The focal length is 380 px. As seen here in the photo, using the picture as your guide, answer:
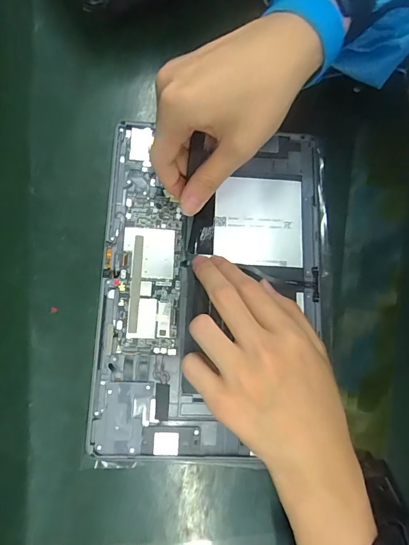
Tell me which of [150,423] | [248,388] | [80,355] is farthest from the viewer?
[80,355]

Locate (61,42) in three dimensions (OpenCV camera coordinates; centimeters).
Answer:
(-13.4, -21.6, 35.4)

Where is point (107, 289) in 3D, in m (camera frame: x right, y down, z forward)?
(-0.071, 0.012, 0.278)

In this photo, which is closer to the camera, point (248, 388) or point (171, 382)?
point (248, 388)

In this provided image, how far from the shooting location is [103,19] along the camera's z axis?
1.134 feet

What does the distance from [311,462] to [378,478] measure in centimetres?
7.4

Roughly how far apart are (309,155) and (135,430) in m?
0.254

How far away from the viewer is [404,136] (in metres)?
0.381

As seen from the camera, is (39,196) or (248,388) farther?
(39,196)

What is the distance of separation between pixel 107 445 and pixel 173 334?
0.087 metres

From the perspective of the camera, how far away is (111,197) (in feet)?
0.969

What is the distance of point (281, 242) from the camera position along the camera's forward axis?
299 millimetres

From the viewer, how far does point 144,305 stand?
0.918 ft

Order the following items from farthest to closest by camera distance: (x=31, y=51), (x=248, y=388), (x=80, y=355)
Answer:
(x=31, y=51) > (x=80, y=355) > (x=248, y=388)

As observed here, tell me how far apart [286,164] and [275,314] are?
13.9cm

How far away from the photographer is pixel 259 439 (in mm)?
232

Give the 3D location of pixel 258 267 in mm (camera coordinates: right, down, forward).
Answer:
(42, -4, 294)

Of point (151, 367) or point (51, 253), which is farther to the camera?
point (51, 253)

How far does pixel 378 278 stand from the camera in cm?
44.5

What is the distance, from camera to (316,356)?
9.42 inches

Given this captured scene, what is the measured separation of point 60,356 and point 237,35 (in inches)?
10.06

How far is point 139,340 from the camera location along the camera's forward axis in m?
0.274

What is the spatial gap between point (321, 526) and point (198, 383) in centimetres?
11.3
